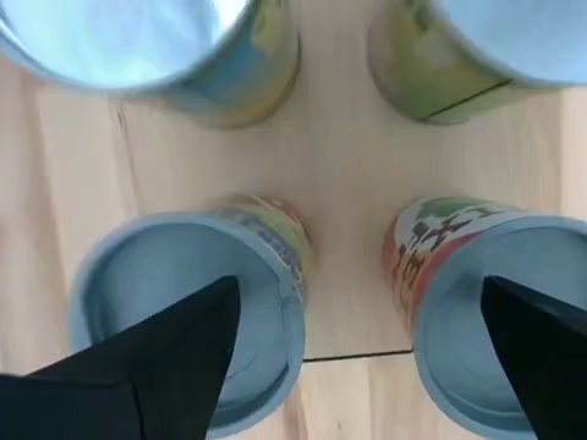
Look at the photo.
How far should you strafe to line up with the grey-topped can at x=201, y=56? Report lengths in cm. Just about 3.7 cm to the left.
